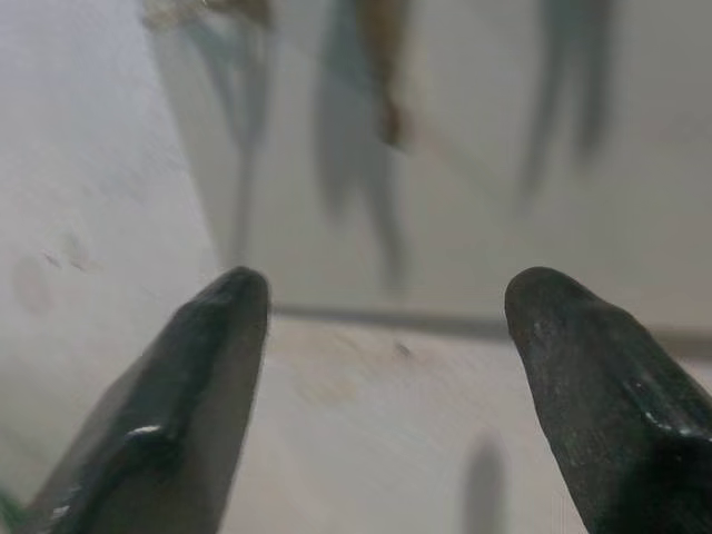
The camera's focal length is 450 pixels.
Seen from the camera, point <418, 397> lies at a depth of 174 millimeters.
When point <476, 401> and point <81, 244> are compared by distance to the camera, the closer is point <476, 401>.
Checking point <199, 363> against point <624, 246>, the farther from the camera turns out to be point <624, 246>.
